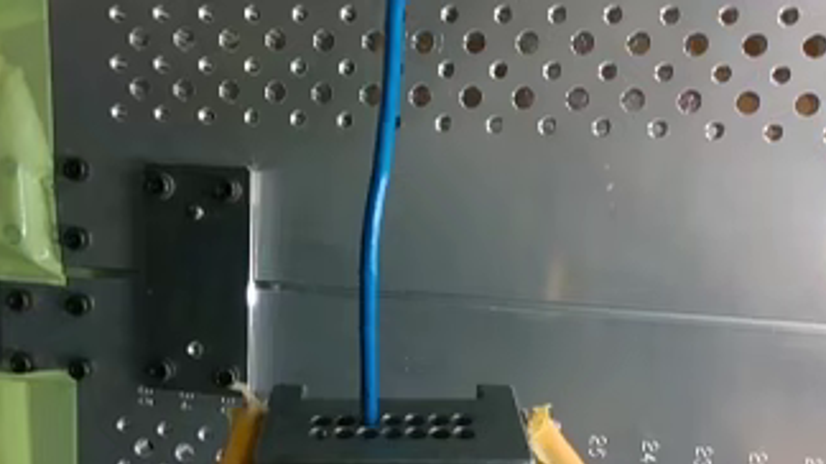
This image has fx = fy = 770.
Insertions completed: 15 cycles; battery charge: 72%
<question>What's your best estimate of how long the black screwed plate at (195, 274) is? A rough figure will do. Don't use digits.</question>
<answer>four inches</answer>
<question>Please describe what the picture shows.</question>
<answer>The picture shows a blue cable rising from a dark block with rows of holes, set against a grey metal surface with many drilled holes, a dark screwed plate and pale green pieces at the left edge.</answer>
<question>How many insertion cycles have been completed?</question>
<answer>A total of 15 insertion cycles have been completed.</answer>
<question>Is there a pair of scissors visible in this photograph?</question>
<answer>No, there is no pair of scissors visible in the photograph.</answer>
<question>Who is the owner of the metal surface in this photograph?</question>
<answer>The photograph cannot tell.</answer>
<question>How far is the black screwed plate at (195, 274) from me, looking through this camera? A rough figure will do. Don't use digits.</question>
<answer>thirteen inches</answer>
